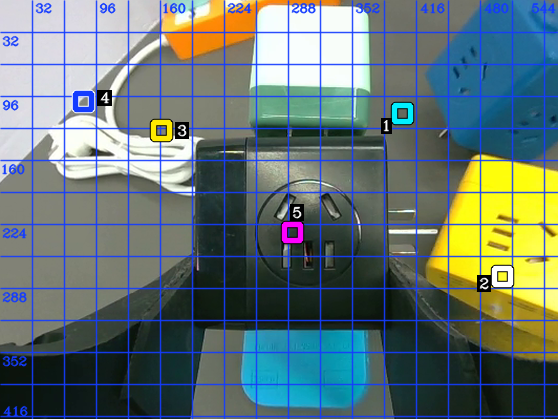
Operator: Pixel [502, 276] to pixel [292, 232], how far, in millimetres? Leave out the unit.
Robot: 90
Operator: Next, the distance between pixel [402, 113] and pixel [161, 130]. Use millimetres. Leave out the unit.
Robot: 200
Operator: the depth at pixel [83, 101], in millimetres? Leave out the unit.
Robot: 414
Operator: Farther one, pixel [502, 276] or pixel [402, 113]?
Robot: pixel [402, 113]
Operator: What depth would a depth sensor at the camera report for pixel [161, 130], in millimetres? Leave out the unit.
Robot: 353
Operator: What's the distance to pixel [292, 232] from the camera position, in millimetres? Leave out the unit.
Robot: 120
